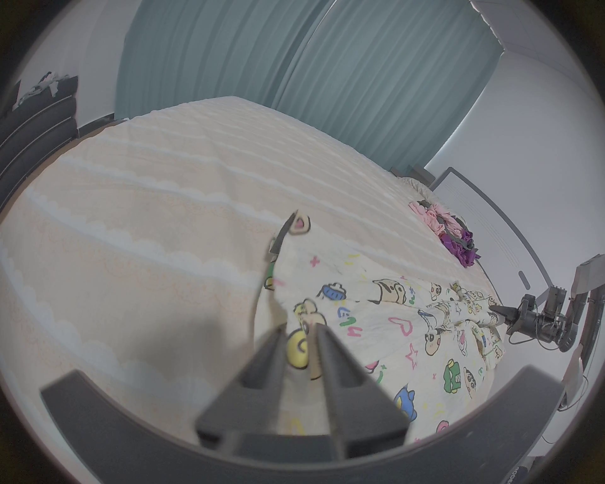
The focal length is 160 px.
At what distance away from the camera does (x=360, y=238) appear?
0.741 ft

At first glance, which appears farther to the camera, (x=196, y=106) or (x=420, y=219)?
(x=420, y=219)

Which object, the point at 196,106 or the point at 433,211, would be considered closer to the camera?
the point at 196,106

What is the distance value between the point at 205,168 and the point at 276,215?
0.112 meters

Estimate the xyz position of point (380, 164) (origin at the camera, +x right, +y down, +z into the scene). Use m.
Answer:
(0.842, -0.839, 1.555)

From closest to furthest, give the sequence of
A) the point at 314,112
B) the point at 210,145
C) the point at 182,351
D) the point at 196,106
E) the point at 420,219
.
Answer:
the point at 182,351, the point at 210,145, the point at 196,106, the point at 420,219, the point at 314,112

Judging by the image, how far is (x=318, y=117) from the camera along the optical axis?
1171mm

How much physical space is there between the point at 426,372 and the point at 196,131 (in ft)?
1.601

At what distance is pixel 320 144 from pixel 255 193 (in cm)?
53.4

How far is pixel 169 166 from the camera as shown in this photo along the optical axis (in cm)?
15.0

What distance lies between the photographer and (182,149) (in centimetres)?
18.3

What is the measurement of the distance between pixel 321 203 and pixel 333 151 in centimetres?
45.9

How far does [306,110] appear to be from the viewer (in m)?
1.120

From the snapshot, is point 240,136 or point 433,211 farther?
point 433,211

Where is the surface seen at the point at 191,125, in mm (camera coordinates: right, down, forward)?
(-226, -240, 250)

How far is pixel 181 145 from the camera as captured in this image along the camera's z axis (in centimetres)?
18.9

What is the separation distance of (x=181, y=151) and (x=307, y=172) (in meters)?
0.217

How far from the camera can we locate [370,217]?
0.296 m

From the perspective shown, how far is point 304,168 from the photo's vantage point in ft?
1.033

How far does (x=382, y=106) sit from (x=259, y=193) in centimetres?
164.1

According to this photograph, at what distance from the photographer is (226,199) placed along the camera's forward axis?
15.7cm

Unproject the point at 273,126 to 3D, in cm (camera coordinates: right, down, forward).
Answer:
(-9.4, -39.0, 47.8)

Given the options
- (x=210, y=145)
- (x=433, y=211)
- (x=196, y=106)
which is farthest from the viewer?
(x=433, y=211)
